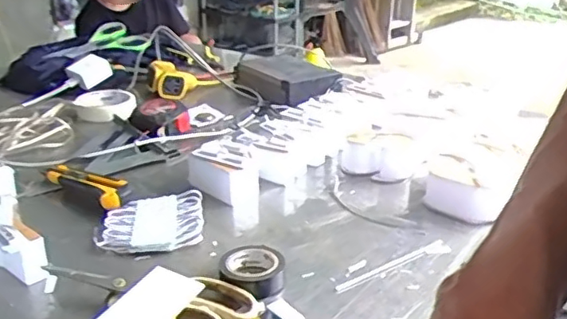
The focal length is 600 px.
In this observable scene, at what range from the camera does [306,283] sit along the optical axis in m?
0.555

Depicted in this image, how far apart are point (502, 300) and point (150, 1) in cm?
213.1

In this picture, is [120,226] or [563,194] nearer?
[563,194]

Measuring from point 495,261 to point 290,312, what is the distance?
283 mm

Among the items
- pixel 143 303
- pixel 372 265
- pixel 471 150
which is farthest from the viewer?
pixel 471 150

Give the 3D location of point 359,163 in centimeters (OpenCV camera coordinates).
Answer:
(9.6, 0.6, 76.7)

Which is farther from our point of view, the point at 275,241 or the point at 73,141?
the point at 73,141

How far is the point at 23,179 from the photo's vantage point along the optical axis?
780mm

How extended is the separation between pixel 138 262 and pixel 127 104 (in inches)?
16.75

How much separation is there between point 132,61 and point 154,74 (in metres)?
0.138

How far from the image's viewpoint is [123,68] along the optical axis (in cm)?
111.8

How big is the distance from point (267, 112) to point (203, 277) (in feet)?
1.223

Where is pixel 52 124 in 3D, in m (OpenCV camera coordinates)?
(-0.335, -0.050, 0.880)

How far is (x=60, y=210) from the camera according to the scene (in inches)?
27.18

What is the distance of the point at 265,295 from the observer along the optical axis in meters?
0.536

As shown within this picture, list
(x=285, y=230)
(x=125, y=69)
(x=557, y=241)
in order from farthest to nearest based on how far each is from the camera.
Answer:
(x=125, y=69), (x=285, y=230), (x=557, y=241)

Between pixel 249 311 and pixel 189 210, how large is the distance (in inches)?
6.89

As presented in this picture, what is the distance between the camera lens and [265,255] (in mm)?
572

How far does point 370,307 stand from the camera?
0.524 meters

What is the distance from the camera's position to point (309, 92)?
0.983 metres

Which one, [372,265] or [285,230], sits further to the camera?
[285,230]

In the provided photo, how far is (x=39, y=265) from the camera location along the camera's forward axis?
1.777 feet

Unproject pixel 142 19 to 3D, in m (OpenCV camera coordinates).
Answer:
(-0.519, -0.516, 2.235)
